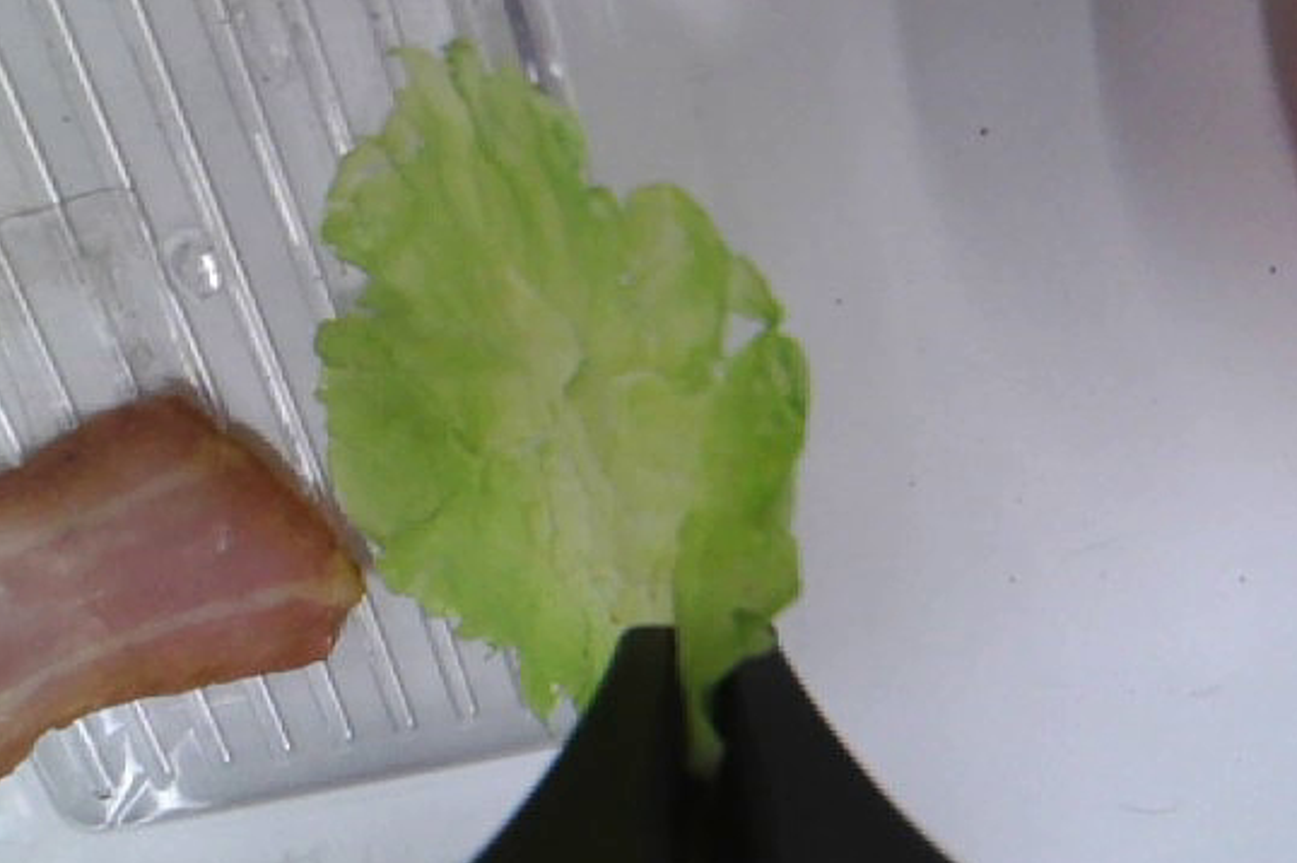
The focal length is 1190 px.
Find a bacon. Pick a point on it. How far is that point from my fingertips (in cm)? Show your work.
Where the fingertips would meet: at (689, 713), depth ≈ 12.1 cm
Bacon: at (150, 560), depth ≈ 18.9 cm
Forward = object depth - fingertip depth = 18.9 - 12.1 = 6.8 cm
Right of the fingertips ≈ -8.5 cm
Down from the fingertips ≈ -0.6 cm
Total distance = √(forward² + right² + down²) = √(6.8² + (-8.5)² + (-0.6)²) = 10.9 cm
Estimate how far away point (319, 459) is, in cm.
18.8
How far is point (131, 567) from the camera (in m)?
0.189
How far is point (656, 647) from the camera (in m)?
0.111
